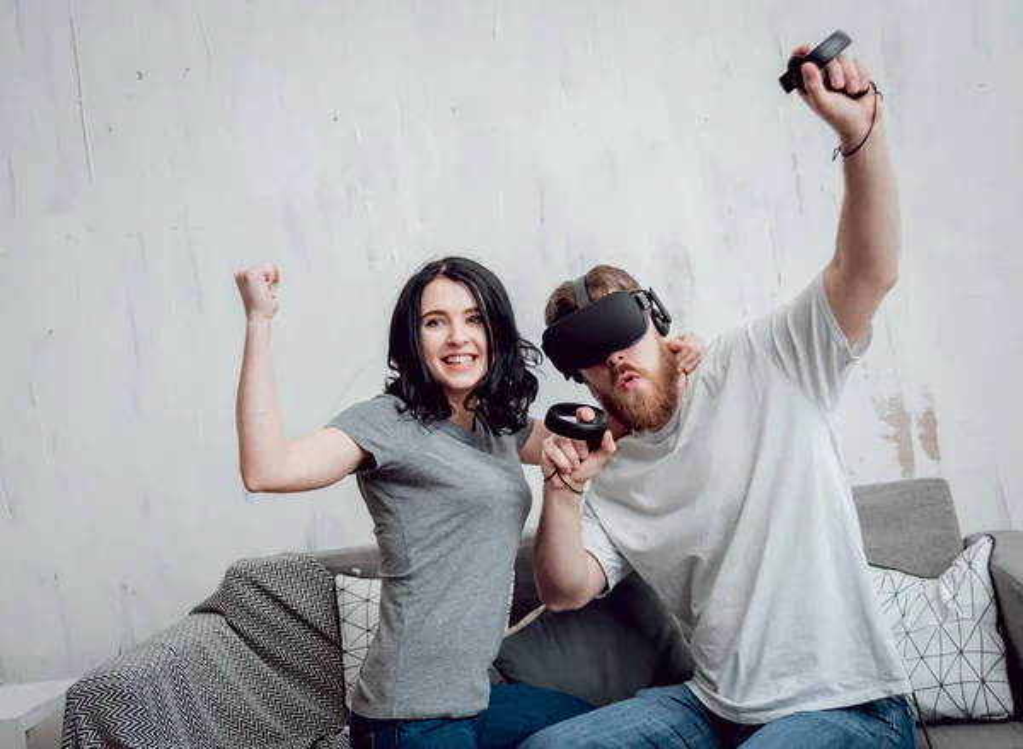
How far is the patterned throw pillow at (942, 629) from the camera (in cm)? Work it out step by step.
Edges: (964, 549), (1008, 717)
True size ~ 35.5 cm
Apparent size = sqrt((1008 - 964)**2 + (717 - 549)**2) = 174 px
Focal length ~ 930 px
Distance from the camera = focal length * true size / apparent size = 930 * 35.5 / 174 = 189.7 cm
